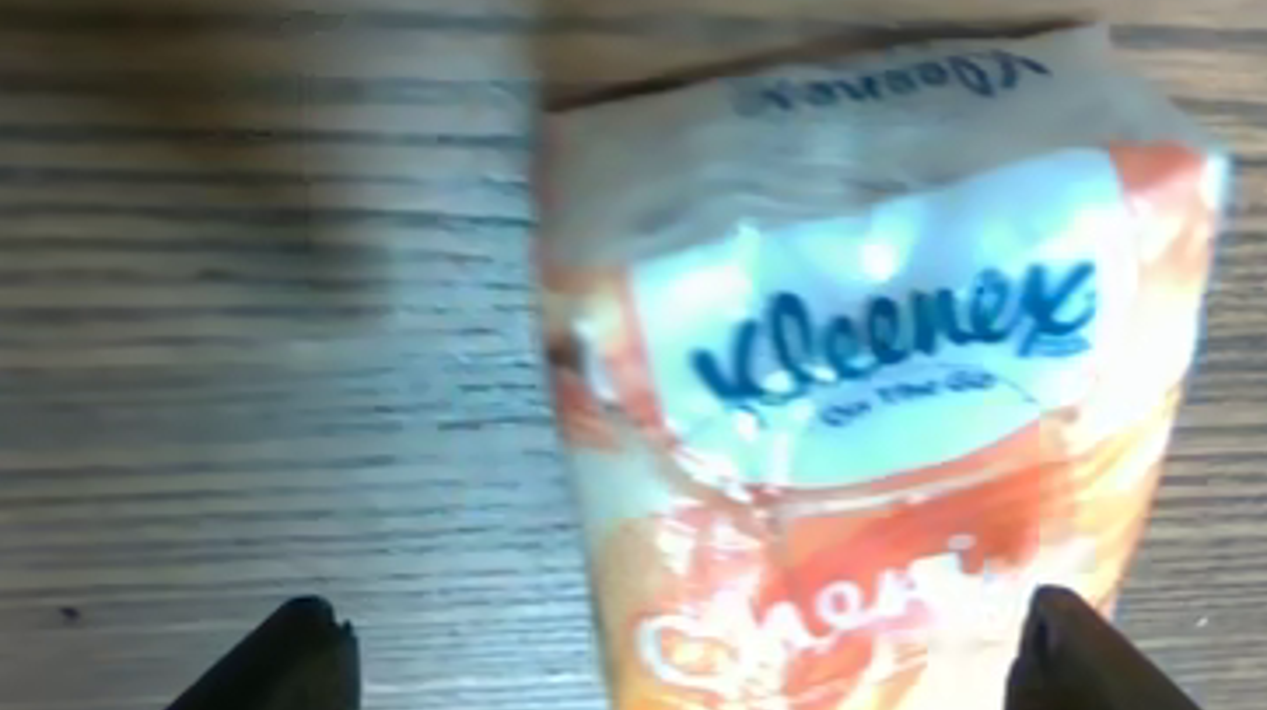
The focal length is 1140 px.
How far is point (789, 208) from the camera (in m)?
0.082
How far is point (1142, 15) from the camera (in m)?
0.101
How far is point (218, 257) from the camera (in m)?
0.105
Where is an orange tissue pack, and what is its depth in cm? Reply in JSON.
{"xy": [876, 239], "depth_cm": 8.1}
